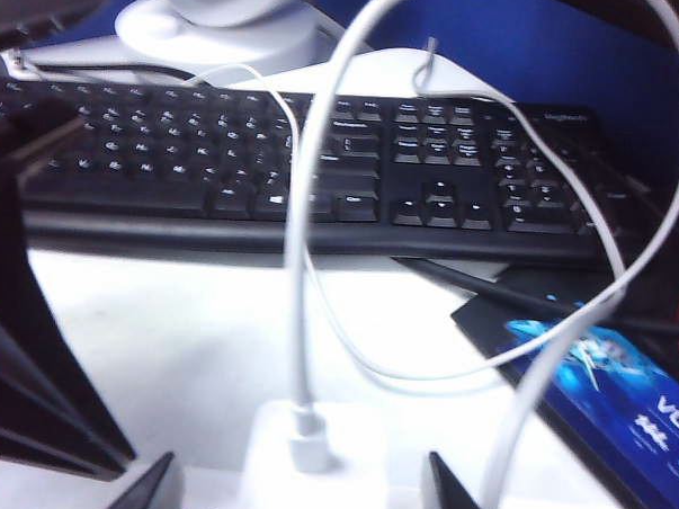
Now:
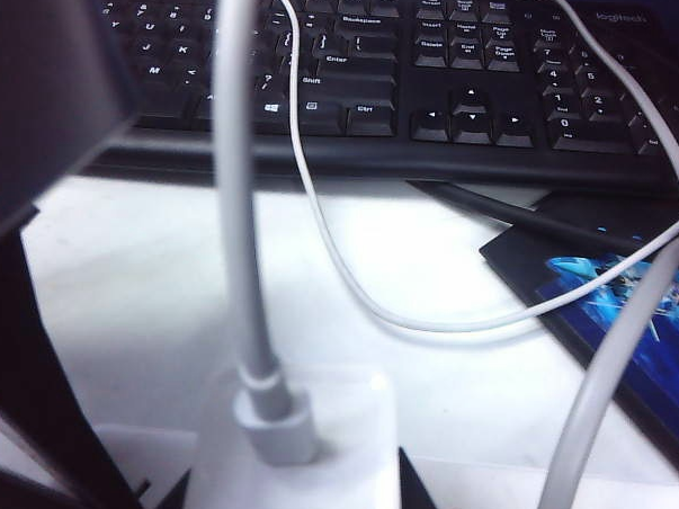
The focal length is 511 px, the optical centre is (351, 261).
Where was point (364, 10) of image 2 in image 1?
[351, 116]
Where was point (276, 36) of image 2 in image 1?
[278, 139]
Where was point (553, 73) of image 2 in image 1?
[507, 167]
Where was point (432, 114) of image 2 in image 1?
[409, 203]
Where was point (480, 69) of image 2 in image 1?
[448, 164]
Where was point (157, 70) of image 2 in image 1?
[180, 168]
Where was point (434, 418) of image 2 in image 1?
[413, 458]
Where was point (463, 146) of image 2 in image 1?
[433, 229]
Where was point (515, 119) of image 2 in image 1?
[476, 207]
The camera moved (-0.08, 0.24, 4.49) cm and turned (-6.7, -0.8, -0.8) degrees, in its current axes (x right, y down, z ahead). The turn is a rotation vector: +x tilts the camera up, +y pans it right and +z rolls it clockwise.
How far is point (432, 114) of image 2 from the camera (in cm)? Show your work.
In image 1: (409, 203)
Lens distortion: small
Corrected for the turn = (409, 203) rotated by (6.7, 0.8, 0.8) degrees = (419, 142)
Parallax in y = 142 - 114 = 28 px
Pixels from centre = 142 - 261 = -119 px
Depth = (focal length · move down - pixels from centre · move ahead) / parallax = (511 · 0.24 - (-119) · 4.49) / 28 = (122.64 - (-534.31)) / 28 = 656.95 / 28 = 23.5 cm
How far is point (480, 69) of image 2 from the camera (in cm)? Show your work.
In image 1: (448, 164)
Lens distortion: small
Corrected for the turn = (448, 164) rotated by (6.7, 0.8, 0.8) degrees = (460, 102)
Parallax in y = 102 - 69 = 33 px
Pixels from centre = 102 - 261 = -159 px
Depth = (focal length · move down - pixels from centre · move ahead) / parallax = (511 · 0.24 - (-159) · 4.49) / 33 = (122.64 - (-713.91)) / 33 = 836.55 / 33 = 25.3 cm
